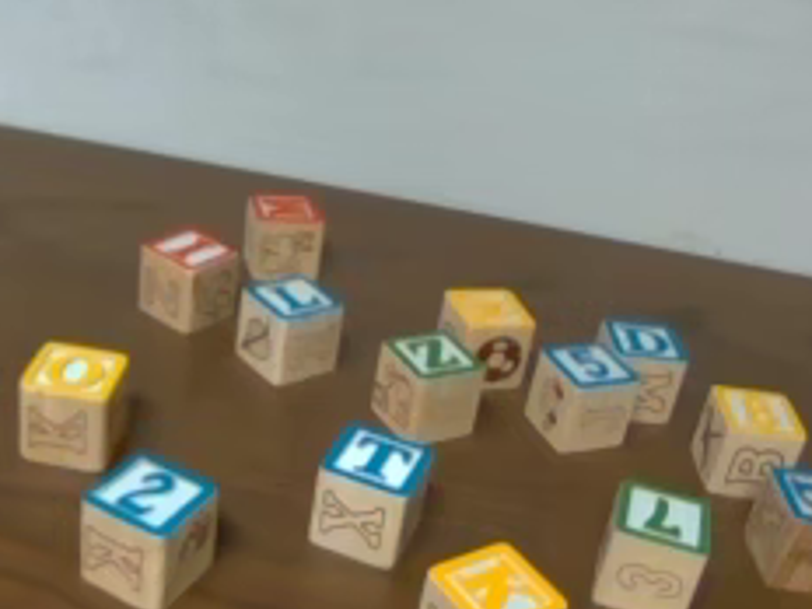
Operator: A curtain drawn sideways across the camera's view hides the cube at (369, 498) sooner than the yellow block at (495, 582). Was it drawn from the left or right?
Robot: Left.
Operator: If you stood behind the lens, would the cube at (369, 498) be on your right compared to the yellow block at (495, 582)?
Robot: No.
